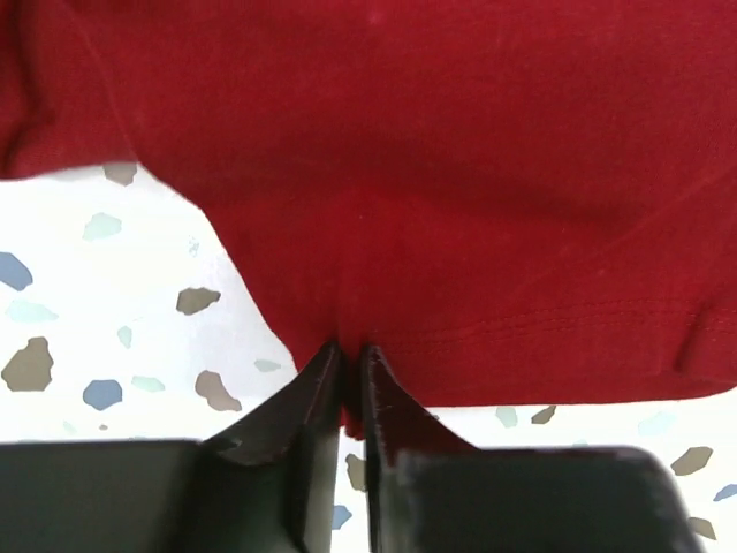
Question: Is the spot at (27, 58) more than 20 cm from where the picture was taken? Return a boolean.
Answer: false

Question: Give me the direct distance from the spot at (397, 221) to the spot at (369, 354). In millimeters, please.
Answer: 39 mm

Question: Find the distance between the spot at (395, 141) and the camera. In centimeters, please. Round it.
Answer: 12 cm

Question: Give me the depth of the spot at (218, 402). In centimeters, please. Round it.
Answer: 16 cm

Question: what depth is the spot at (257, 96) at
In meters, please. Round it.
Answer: 0.11 m

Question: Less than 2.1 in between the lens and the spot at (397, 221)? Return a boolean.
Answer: false

